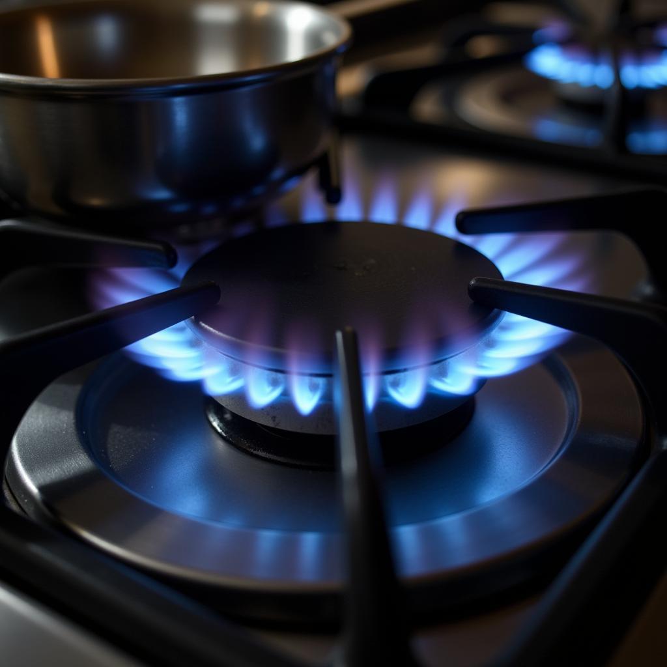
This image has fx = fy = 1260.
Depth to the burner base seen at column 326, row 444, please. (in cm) Around 34.2 centimetres
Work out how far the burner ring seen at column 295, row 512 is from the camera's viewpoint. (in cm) Around 32.8 centimetres
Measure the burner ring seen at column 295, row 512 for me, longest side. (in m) Around 0.161 metres
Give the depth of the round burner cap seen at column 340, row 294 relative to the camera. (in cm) Around 35.4 centimetres
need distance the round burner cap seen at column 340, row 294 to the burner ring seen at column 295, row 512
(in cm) Around 6.5 centimetres
